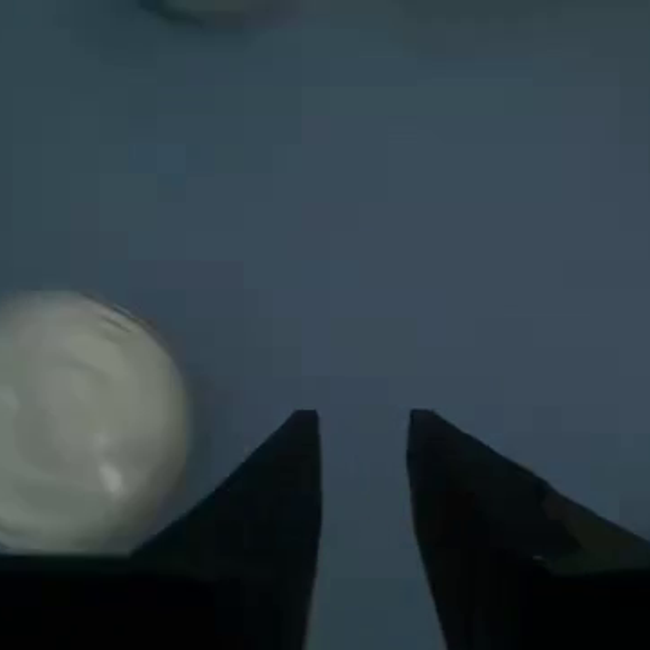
Q: How far away along the pointing direction is the tin near (49, 425) from the gripper fingertips?
A: 0.070 meters
Q: Left or right: where is the tin near (49, 425) relative to the jaws?
A: left
